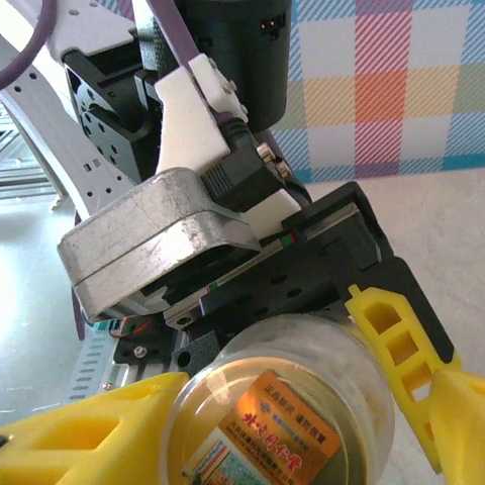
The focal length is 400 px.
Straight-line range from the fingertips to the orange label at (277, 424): 2 centimeters.
